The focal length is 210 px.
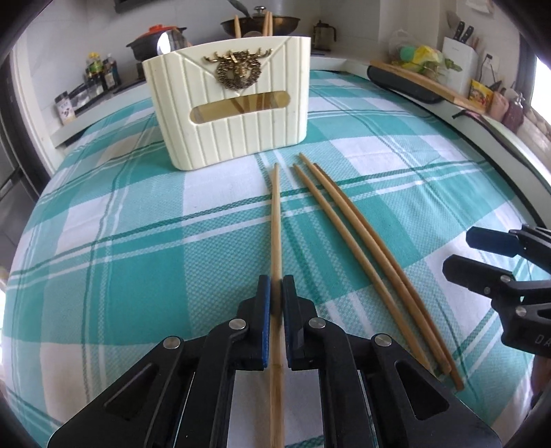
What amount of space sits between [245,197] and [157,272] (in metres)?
0.093

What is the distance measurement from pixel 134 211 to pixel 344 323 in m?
0.199

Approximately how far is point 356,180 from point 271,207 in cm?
8.9

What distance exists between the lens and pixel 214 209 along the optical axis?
0.170 m

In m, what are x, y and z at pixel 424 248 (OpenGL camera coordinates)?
(0.121, -0.016, -0.140)

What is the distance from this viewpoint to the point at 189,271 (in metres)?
0.135

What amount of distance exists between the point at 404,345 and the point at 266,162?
0.647 ft

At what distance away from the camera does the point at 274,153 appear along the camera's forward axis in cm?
22.0

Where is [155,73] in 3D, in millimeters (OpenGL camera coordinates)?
(-98, 128, -121)

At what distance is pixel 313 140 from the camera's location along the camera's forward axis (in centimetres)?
23.9

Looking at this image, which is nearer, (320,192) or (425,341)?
(425,341)

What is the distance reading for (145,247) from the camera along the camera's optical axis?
0.147 m

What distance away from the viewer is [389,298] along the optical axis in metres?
0.114

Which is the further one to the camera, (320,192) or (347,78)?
(347,78)

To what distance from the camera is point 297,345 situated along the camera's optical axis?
0.220ft

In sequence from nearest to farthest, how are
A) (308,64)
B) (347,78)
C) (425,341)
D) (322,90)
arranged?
(425,341), (308,64), (322,90), (347,78)

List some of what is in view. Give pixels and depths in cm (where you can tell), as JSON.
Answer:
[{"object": "knife block", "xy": [458, 51]}, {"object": "cream ribbed utensil holder", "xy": [234, 131], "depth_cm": 19.0}]

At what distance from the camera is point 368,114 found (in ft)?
1.004
